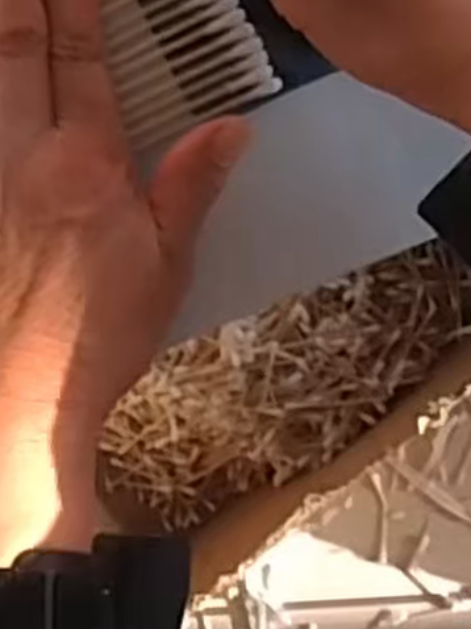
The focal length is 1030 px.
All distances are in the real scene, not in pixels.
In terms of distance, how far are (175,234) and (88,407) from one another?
0.061 metres

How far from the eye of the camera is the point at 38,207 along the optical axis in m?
0.315

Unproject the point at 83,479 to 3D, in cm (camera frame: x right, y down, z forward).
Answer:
(-4.5, 4.8, 30.9)

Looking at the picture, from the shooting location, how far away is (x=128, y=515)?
0.816m

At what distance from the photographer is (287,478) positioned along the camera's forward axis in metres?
0.764

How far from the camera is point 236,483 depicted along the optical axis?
806 mm

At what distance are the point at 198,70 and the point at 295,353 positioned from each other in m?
0.400

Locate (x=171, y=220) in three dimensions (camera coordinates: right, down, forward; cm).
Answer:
(-2.1, -3.1, 32.9)

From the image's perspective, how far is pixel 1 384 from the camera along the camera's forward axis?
12.08 inches

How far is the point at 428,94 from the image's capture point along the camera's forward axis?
0.277m

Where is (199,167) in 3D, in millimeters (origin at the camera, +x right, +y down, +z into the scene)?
(-12, -48, 329)

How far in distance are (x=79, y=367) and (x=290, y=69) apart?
12.4 cm

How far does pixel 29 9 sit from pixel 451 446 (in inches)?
23.21

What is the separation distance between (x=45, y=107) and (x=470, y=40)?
0.141 meters

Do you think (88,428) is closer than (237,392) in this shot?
Yes

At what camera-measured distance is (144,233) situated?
32.2cm

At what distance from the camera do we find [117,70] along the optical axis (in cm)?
34.3

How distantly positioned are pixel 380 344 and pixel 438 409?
9.5 cm

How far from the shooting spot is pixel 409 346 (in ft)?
2.440
